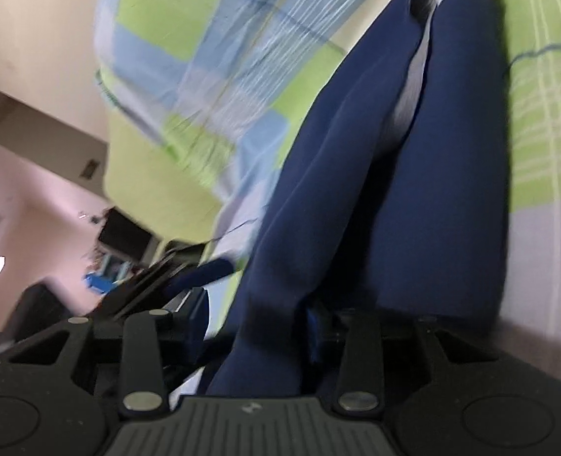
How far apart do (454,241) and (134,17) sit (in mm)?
540

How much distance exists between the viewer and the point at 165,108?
2.143 feet

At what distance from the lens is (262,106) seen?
22.11 inches

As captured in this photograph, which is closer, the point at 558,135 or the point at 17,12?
the point at 558,135

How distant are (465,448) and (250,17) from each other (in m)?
0.471

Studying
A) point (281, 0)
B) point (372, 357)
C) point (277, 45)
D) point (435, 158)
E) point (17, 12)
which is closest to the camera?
point (372, 357)

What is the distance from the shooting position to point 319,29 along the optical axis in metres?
0.397

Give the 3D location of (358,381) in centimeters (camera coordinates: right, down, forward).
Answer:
(1.6, 3.0, 6.8)

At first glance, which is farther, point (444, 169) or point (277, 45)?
point (277, 45)

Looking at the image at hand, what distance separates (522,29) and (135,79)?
24.85 inches

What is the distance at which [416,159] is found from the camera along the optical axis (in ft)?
0.465

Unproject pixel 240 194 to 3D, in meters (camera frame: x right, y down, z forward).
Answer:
(-0.067, -0.056, 0.624)

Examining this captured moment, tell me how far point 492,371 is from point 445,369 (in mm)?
11

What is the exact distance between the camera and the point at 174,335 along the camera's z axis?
91mm

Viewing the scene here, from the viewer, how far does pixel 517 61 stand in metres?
0.132

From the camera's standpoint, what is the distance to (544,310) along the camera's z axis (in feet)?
0.286

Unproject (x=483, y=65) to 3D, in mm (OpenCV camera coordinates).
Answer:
(86, -66, 128)

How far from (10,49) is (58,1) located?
529 mm

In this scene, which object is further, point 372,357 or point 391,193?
point 391,193

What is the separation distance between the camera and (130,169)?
1.043 metres

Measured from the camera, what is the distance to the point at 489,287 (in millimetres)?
104

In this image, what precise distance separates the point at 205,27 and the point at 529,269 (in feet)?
1.572

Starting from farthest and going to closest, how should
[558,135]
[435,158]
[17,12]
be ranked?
[17,12] > [435,158] > [558,135]
